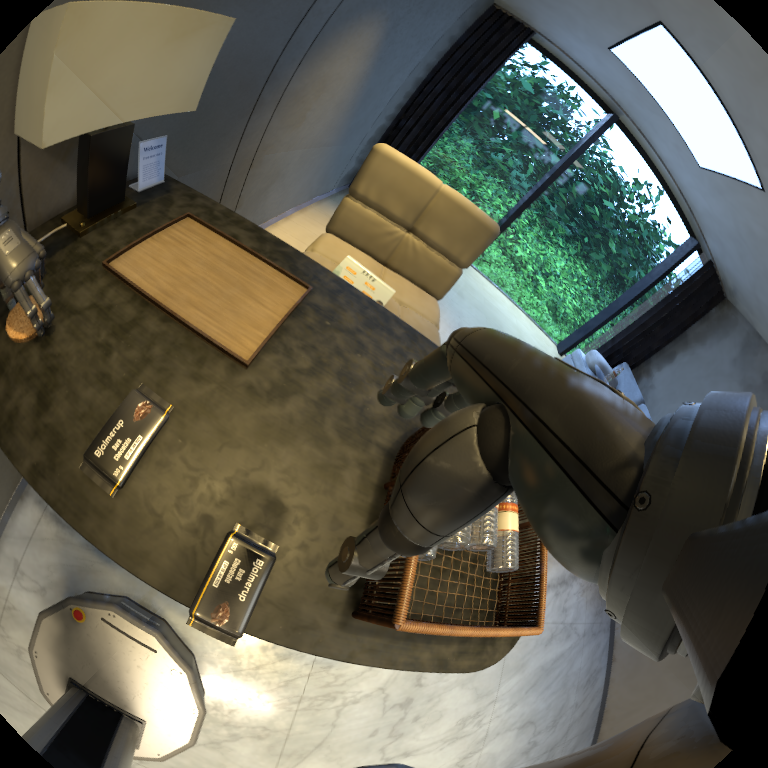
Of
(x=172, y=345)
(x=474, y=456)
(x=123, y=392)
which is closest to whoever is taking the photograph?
(x=474, y=456)

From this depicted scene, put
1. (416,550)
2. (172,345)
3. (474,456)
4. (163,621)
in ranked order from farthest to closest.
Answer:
(163,621) → (172,345) → (416,550) → (474,456)

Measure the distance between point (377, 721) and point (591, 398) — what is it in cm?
163.2

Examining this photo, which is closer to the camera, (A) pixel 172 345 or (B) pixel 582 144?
(A) pixel 172 345

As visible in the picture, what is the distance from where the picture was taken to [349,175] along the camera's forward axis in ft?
8.525

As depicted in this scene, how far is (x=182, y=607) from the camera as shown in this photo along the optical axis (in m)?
0.711

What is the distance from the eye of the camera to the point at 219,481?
373 mm

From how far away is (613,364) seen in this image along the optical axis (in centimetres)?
345.0

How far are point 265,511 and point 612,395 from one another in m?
0.435

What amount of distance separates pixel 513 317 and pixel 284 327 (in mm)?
3367

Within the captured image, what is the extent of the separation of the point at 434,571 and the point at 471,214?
150.3cm

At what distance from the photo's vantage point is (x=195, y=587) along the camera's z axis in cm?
27.7

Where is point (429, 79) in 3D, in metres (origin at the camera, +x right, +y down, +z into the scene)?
(0.438, -2.929, 1.863)

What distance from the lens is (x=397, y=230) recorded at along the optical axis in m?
1.400

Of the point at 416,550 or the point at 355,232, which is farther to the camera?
the point at 355,232

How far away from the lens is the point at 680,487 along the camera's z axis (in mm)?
32

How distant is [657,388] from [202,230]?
4.706m

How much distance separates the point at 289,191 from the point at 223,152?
3.084 ft

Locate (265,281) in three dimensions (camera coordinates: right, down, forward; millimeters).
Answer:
(-258, -223, 604)

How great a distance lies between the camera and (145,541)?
270 millimetres

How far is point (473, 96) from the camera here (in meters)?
1.868

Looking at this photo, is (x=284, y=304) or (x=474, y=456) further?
(x=284, y=304)

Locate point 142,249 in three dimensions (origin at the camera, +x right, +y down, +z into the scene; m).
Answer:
(-0.509, -0.284, 0.457)
